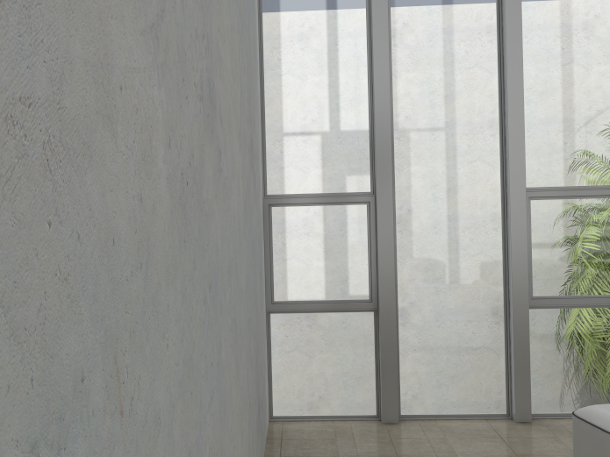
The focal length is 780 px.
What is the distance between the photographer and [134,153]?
48.3 inches

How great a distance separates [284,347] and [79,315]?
480 cm

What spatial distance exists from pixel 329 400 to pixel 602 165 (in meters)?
2.54

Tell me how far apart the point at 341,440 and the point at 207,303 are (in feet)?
10.7

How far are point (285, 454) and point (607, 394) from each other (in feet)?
7.85

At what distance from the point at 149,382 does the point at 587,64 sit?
504 cm

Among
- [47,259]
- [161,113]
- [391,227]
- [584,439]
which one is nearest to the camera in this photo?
[47,259]

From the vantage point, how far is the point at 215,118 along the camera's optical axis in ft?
8.09

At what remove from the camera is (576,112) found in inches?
220

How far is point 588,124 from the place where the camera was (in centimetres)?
560

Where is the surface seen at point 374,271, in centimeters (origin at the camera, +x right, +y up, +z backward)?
(49, -30, -559)

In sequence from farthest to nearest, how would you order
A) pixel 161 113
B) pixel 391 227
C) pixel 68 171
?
pixel 391 227 → pixel 161 113 → pixel 68 171

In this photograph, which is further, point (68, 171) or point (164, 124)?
point (164, 124)

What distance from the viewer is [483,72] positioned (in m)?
5.59

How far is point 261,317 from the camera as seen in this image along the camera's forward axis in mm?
4917

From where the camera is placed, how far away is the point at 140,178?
1271 millimetres

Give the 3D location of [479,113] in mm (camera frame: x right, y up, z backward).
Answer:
(1232, 815, -5597)

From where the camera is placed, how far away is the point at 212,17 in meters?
2.46

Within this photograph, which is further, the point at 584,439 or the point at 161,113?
the point at 584,439

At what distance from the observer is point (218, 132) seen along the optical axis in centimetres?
257

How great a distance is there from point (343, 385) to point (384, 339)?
1.54 feet

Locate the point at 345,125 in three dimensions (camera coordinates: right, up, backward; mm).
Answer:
(286, 736, -5593)

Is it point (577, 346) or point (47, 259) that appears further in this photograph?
point (577, 346)
